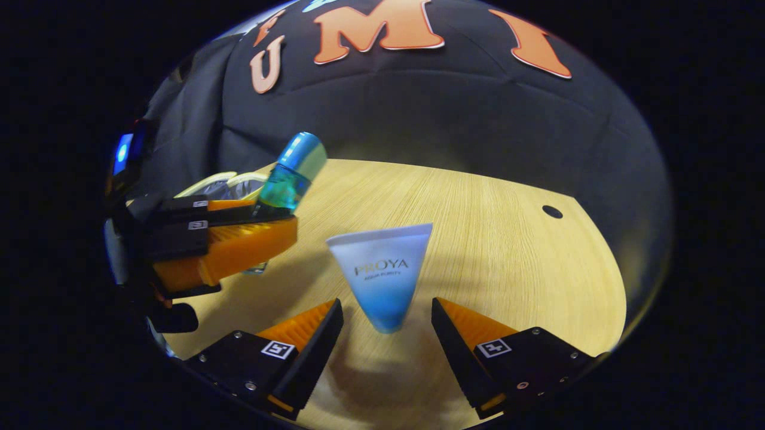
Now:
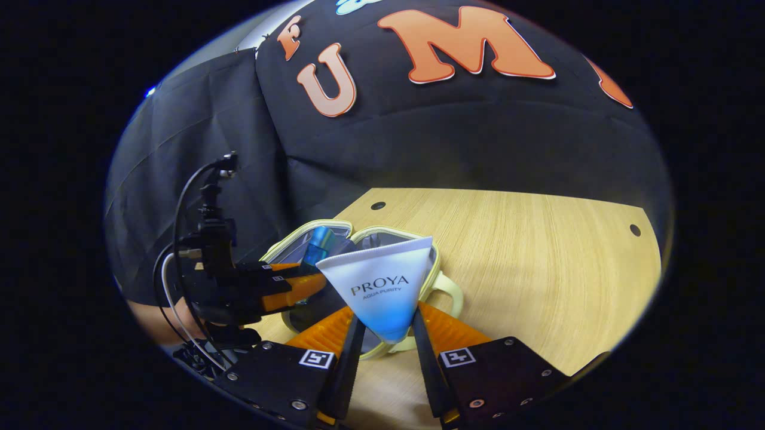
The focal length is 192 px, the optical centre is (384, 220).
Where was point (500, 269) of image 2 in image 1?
[333, 214]
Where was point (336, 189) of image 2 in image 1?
[256, 158]
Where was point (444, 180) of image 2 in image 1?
[334, 149]
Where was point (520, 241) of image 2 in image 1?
[372, 195]
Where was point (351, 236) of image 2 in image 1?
[229, 182]
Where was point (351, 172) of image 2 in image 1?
[269, 143]
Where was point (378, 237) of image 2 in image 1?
[249, 184]
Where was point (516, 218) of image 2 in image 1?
[383, 179]
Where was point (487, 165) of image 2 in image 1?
[369, 132]
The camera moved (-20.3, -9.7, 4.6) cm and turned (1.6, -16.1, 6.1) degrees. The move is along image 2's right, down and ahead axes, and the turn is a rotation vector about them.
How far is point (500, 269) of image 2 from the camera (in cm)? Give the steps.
Same point in image 1: (333, 214)
Lens distortion: too large to triangulate
Estimated depth ~ 29.0 cm
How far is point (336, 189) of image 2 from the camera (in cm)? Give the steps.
Same point in image 1: (256, 158)
Lens distortion: too large to triangulate
Estimated depth ~ 80.4 cm
